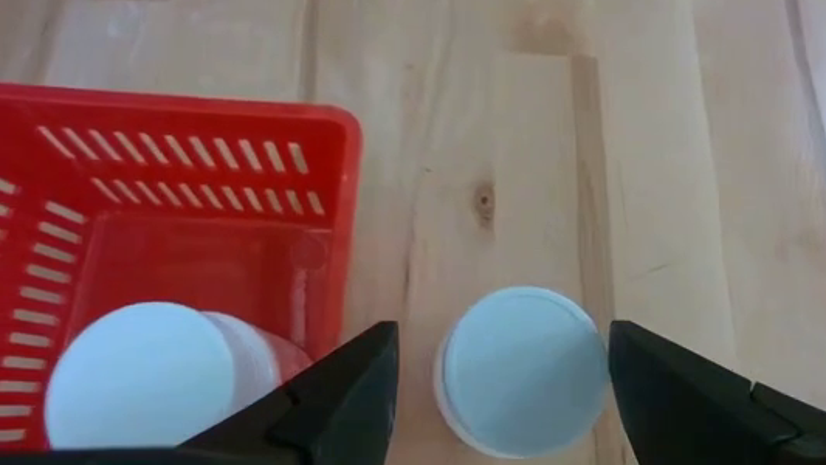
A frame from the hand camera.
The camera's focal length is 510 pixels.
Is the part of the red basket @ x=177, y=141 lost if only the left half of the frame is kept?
No

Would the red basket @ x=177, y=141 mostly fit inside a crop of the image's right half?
No

